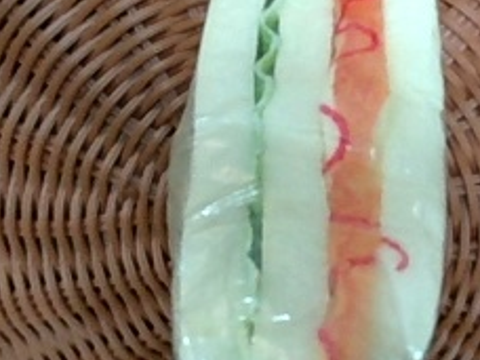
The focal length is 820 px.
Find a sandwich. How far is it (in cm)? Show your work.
Position in the image: (314, 232)
Edge pixels: (176, 266), (443, 271)
Size in the image = sqrt((443 - 176)**2 + (271 - 266)**2) = 267 px
True size ~ 4.8 cm
Distance = focal length * true size / size in the image = 820 * 4.8 / 267 = 14.7 cm
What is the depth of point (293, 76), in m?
0.15
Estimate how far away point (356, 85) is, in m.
0.15
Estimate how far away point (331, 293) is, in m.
0.14
